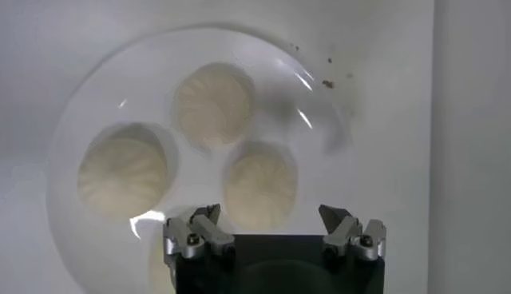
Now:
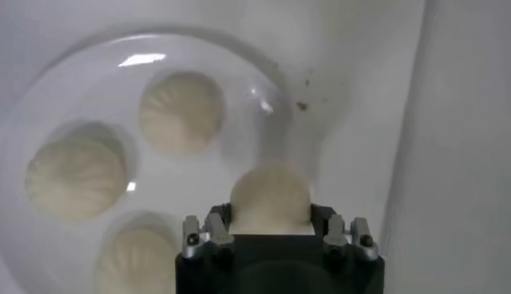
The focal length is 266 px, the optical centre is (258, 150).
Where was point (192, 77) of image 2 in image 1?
[221, 69]
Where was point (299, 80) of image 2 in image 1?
[323, 60]
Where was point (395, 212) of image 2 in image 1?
[442, 183]
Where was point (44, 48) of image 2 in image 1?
[82, 59]
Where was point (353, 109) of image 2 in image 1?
[382, 82]
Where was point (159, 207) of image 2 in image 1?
[202, 200]
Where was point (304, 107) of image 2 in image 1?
[330, 85]
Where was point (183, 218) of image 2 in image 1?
[227, 209]
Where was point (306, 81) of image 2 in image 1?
[331, 61]
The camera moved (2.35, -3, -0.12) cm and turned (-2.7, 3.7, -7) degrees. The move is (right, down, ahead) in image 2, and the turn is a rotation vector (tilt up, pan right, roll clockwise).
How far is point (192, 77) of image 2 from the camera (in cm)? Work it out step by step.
Same point in image 1: (221, 69)
Lens distortion: small
With the camera's turn undone = (221, 69) rotated by (2.7, -3.7, 7) degrees = (214, 49)
Disparity in y = 49 - 77 = -28 px
Pixels from centre = 49 - 150 = -101 px
Depth = (focal length * move down - pixels from centre * move ahead) / disparity = (266 * (-3) - (-101) * (-0.12)) / (-28) = (-798 - 12.12) / (-28) = -810.12 / (-28) = 28.9 cm
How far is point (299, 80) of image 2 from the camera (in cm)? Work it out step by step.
Same point in image 1: (323, 60)
Lens distortion: small
With the camera's turn undone = (323, 60) rotated by (2.7, -3.7, 7) degrees = (317, 55)
Disparity in y = 55 - 80 = -25 px
Pixels from centre = 55 - 150 = -95 px
Depth = (focal length * move down - pixels from centre * move ahead) / disparity = (266 * (-3) - (-95) * (-0.12)) / (-25) = (-798 - 11.4) / (-25) = -809.4 / (-25) = 32.4 cm
